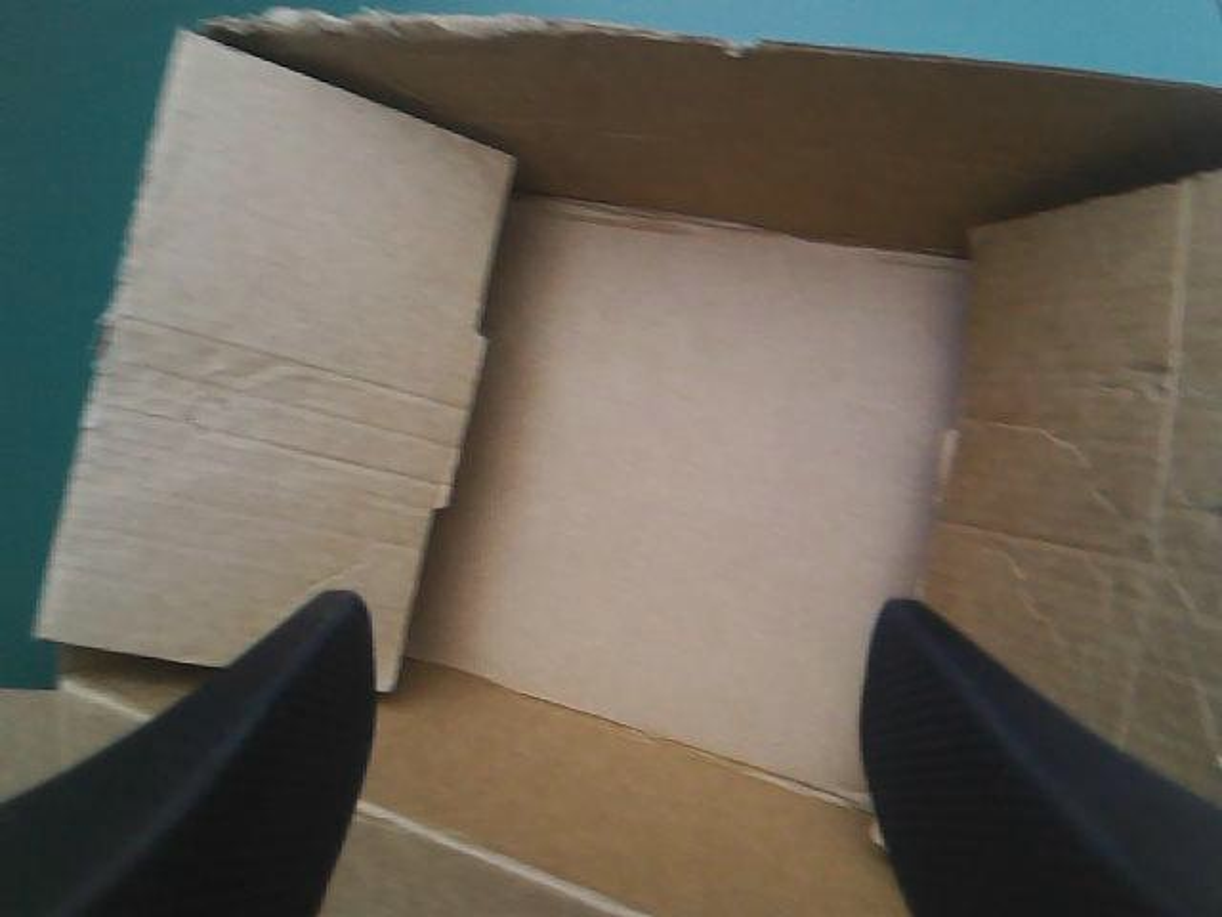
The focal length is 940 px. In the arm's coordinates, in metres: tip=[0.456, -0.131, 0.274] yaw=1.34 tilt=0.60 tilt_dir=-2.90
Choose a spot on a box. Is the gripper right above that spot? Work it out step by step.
Box: pixel (694, 472)
Going straight down, the gripper lands at: (791, 613)
Error right in the image ≈ -0.033 m
Error up in the image ≈ 0.047 m
Image right, in the arm's axes = (cos(yaw), sin(yaw)) = (cos(1.34), sin(1.34)) = (0.229, 0.973)
Image up, in the arm's axes = (-sin(yaw), cos(yaw)) = (-0.973, 0.229)
Move = error right × image right + error up × image up = -0.033 × (0.229, 0.973) + 0.047 × (-0.973, 0.229) = (-0.053, -0.021) m
Target = tip + move = (0.456, -0.131) + (-0.053, -0.021) = (0.403, -0.152) m
Distance to move = √((-0.053)² + (-0.021)²) = 0.057 m
Lined up (within 0.02 m)? 0.057 ≥ 0.02, so no
